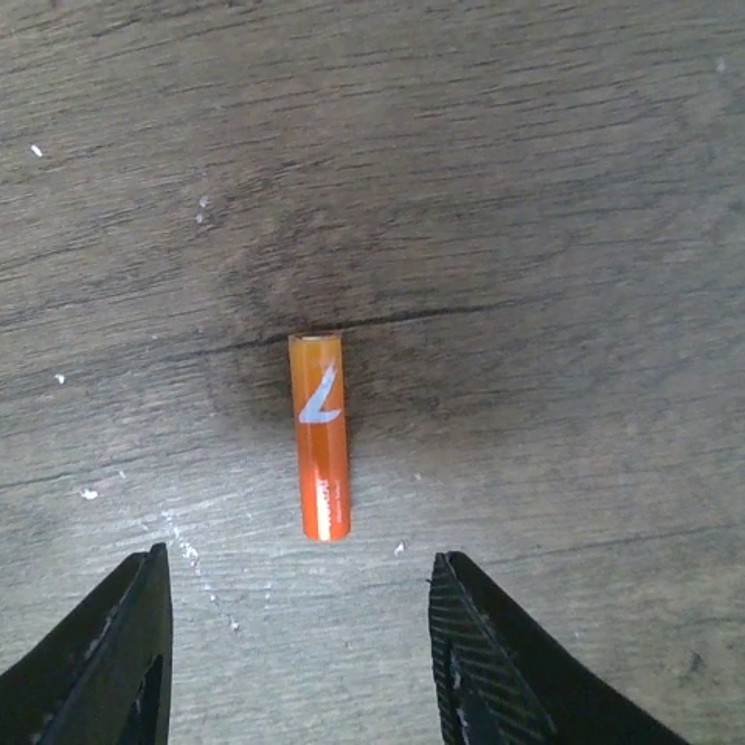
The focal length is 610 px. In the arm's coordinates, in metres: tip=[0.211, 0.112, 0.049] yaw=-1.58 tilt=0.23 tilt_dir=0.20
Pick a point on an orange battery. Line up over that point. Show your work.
Orange battery: pixel (315, 356)
Where the gripper would land: (331, 509)
Error right in the image ≈ -0.003 m
Error up in the image ≈ 0.032 m
Image right, in the arm's axes = (cos(yaw), sin(yaw)) = (cos(-1.58), sin(-1.58)) = (-0.009, -1.000)
Image up, in the arm's axes = (-sin(yaw), cos(yaw)) = (1.000, -0.009)
Move = error right × image right + error up × image up = -0.003 × (-0.009, -1.000) + 0.032 × (1.000, -0.009) = (0.032, 0.003) m
Target = tip + move = (0.211, 0.112) + (0.032, 0.003) = (0.243, 0.115) m
Distance to move = √(0.032² + 0.003²) = 0.032 m
Lined up before the move (within 0.02 m)? 0.032 ≥ 0.02, so no
